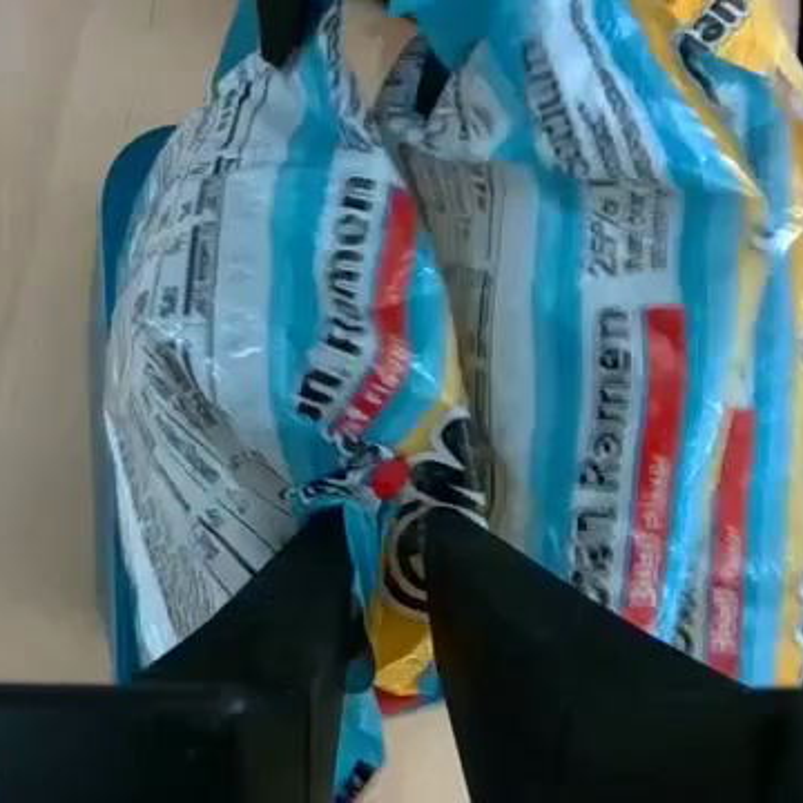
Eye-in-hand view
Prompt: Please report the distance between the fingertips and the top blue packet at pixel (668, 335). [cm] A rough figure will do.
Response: roughly 5 centimeters

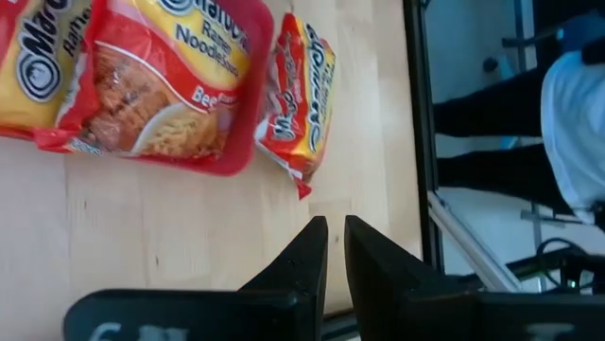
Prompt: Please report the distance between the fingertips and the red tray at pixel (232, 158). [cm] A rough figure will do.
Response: roughly 12 centimeters

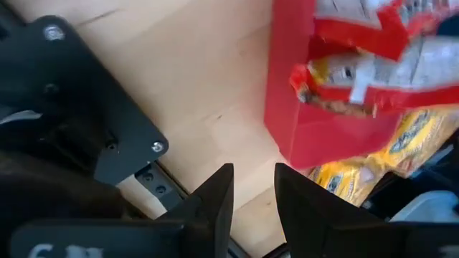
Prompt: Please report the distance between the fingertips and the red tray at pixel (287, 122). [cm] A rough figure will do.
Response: roughly 10 centimeters

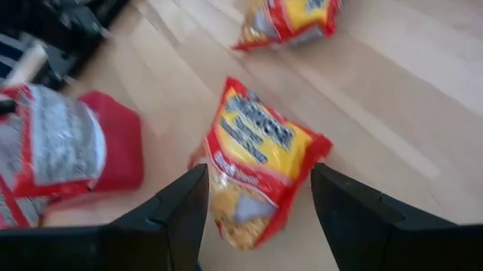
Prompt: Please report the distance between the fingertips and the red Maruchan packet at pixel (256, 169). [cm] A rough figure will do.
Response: roughly 8 centimeters

